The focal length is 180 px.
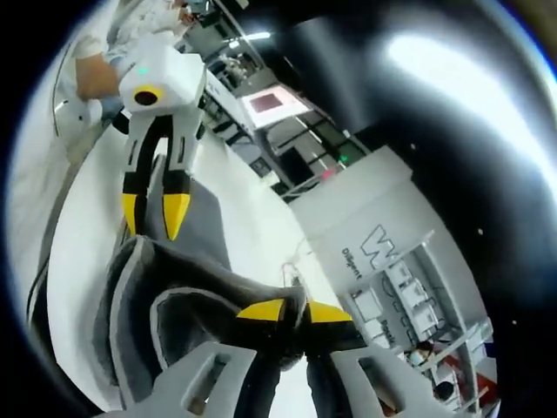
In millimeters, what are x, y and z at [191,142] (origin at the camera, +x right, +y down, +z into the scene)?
(-99, -75, 157)

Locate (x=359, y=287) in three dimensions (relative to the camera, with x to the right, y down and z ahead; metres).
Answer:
(1.025, 1.060, 2.456)

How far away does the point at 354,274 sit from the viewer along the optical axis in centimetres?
257.7

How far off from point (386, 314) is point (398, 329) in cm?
31.0

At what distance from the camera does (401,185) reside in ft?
8.967

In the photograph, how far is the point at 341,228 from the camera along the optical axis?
2.818 metres

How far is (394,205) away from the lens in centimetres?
267.4

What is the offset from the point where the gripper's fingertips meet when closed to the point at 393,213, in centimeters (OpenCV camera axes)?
(166.3, -9.5, 251.2)

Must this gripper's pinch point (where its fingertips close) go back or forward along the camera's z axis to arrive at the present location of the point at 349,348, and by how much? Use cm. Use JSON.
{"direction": "back", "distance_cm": 7.0}

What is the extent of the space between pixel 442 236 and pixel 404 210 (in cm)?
82.7

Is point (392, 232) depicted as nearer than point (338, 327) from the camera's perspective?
No

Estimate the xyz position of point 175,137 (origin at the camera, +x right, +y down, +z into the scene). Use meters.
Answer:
(-0.111, -0.077, 0.142)

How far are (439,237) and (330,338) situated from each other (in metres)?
3.224

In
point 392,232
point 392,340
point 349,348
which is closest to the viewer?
point 349,348

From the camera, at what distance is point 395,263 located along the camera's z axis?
93.94 inches

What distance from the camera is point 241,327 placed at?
7.2cm

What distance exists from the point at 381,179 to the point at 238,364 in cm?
329.1

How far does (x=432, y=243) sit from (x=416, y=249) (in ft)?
1.059

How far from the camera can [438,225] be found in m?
2.300

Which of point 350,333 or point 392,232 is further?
point 392,232

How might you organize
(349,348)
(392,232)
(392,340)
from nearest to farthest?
(349,348) < (392,340) < (392,232)

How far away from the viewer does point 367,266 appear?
8.355 ft

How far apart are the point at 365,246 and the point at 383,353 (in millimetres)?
2861

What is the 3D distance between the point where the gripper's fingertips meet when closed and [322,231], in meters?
2.813

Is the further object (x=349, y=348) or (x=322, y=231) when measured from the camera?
(x=322, y=231)

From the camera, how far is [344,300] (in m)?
2.455
